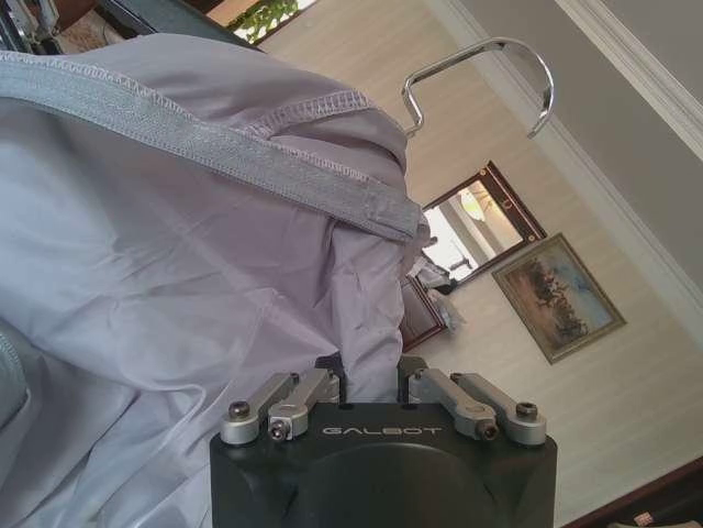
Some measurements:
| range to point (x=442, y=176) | 143.0in |
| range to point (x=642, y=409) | 118.5in |
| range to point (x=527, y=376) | 127.1in |
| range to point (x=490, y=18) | 136.4in |
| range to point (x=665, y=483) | 111.0in |
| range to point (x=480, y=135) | 142.2in |
